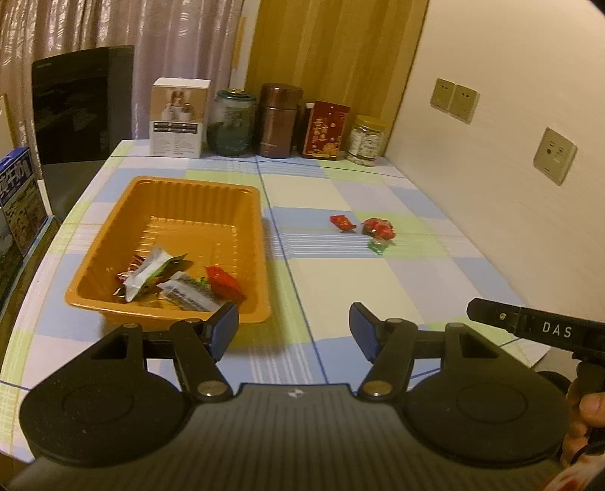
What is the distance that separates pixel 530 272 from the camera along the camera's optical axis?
17.06 inches

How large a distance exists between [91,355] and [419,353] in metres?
0.11

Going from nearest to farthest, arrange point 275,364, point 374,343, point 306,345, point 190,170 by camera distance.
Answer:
point 374,343
point 275,364
point 306,345
point 190,170

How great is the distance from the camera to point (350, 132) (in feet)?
2.80

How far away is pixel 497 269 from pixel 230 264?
56.8 cm

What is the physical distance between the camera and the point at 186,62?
1.23m

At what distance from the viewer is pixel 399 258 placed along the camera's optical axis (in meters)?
0.49

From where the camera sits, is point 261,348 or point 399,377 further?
point 261,348

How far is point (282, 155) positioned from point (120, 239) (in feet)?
1.67

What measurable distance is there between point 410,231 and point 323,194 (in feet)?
0.69

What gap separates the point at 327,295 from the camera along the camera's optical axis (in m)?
0.39

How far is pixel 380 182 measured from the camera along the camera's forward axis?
0.75 meters

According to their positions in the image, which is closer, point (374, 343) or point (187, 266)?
point (374, 343)

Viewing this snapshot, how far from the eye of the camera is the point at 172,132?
1.960 feet

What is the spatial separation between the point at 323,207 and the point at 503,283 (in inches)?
17.24

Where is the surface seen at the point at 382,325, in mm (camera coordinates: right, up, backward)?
(34, -33, -103)

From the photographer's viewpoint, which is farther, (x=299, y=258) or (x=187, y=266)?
(x=299, y=258)

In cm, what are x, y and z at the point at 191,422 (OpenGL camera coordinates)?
(-2.2, -3.9, -4.7)

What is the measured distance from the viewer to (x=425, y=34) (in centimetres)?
65.0

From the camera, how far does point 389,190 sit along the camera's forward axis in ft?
2.35

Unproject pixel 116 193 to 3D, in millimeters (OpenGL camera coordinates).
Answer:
(-351, 90, -471)

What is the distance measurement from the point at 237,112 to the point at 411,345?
26.70 inches

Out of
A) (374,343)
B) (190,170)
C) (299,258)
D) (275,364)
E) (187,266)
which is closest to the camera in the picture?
(374,343)
